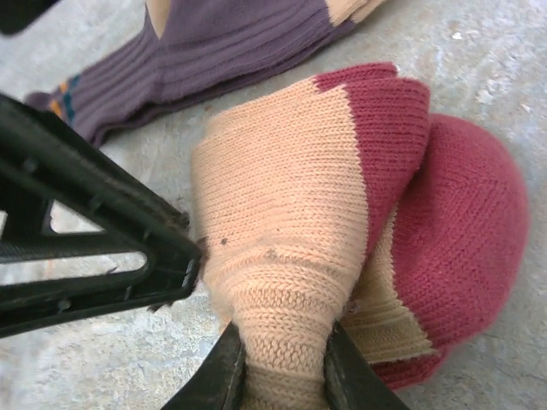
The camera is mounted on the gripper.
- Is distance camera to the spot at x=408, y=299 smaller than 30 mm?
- nope
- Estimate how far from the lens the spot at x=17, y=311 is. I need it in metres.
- Maybe 0.08 m.
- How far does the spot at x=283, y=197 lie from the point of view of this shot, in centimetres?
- 8 cm from the camera.
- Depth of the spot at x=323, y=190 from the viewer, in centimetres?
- 8 cm.
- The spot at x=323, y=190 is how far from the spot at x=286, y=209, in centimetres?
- Estimated: 1 cm.
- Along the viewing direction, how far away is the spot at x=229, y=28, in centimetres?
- Estimated at 18 cm.
